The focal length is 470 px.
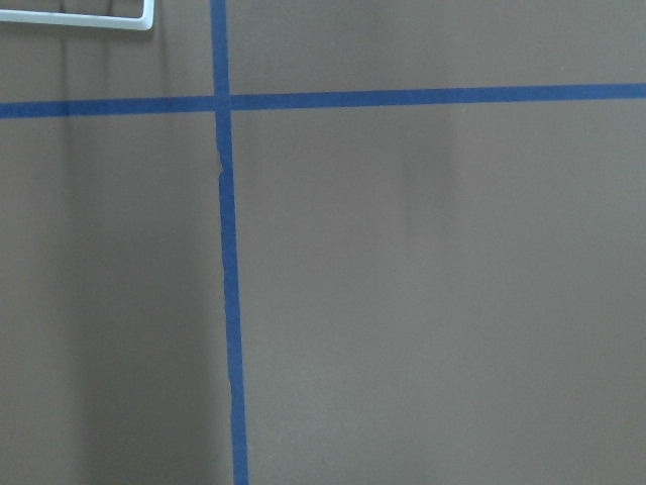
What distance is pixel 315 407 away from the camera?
31.4 cm

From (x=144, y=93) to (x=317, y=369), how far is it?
0.212 m

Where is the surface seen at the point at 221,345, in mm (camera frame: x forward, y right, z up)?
(309, -68, -69)

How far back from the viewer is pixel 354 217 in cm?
30.9

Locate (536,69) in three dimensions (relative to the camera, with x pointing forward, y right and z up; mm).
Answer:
(310, 141, 114)

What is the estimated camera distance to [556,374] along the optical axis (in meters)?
0.322

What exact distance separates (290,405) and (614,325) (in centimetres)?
23.0

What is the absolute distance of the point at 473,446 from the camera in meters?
0.321

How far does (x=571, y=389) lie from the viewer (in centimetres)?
32.3

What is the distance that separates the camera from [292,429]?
1.031 ft

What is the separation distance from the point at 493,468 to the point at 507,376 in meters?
0.065

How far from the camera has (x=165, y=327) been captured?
306 millimetres

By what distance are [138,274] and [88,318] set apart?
0.144 ft

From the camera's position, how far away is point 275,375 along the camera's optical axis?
31.2 centimetres

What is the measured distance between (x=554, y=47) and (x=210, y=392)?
1.063ft

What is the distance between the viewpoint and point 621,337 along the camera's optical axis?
1.060 ft

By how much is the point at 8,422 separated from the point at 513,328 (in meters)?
0.342

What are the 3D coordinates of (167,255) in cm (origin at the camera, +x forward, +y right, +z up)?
(30.4, -10.2, -0.9)
